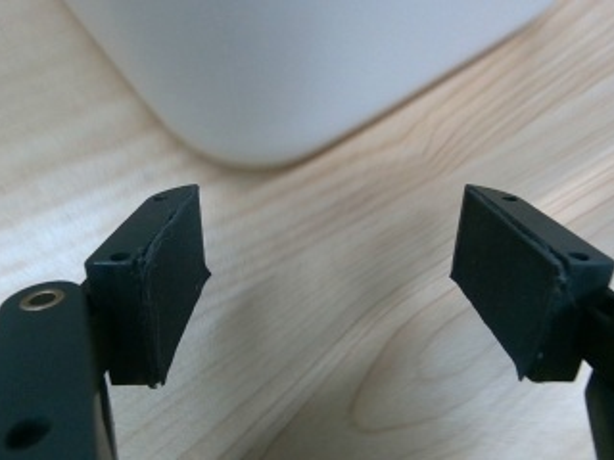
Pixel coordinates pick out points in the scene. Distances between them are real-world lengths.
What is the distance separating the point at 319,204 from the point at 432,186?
0.043 meters

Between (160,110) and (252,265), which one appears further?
(160,110)

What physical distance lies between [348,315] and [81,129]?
11.9 cm

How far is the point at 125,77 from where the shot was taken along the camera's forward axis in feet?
0.533

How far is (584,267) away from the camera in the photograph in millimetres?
70

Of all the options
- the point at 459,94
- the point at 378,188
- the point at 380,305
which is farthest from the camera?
the point at 459,94

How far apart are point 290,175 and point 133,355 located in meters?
0.091

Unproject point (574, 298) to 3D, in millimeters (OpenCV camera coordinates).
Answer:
(47, 12, 72)

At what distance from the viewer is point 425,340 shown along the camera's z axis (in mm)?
128

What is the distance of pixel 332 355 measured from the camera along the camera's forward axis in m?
0.124

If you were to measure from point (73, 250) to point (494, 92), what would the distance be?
174 millimetres

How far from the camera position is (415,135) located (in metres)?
0.165

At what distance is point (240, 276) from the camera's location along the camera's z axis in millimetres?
133

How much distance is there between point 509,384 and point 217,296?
9.2 cm

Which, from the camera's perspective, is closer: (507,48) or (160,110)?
(160,110)

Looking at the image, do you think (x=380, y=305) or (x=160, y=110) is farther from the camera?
(x=160, y=110)

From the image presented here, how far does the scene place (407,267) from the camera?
5.46 inches

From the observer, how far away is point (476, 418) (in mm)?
118

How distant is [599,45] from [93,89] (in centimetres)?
22.7

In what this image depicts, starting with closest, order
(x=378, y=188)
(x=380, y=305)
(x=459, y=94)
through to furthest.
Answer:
(x=380, y=305) → (x=378, y=188) → (x=459, y=94)

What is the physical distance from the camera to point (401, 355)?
0.411 ft

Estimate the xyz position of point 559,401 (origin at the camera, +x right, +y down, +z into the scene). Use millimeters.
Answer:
(75, 51, 122)

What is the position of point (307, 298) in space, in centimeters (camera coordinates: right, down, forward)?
(0.0, 2.2, 13.2)
